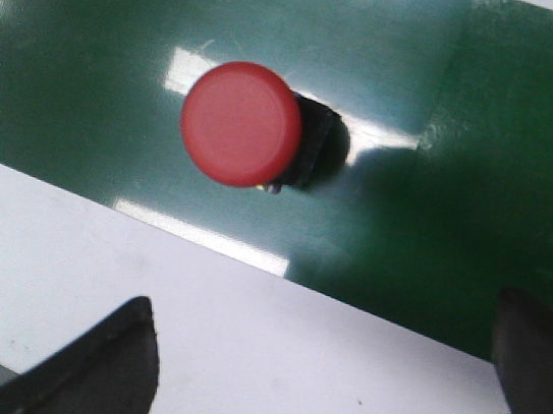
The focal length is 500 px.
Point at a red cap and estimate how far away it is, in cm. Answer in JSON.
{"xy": [240, 115], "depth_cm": 14.8}
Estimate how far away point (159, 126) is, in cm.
23.3
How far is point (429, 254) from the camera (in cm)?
21.8
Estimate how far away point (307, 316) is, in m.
0.300
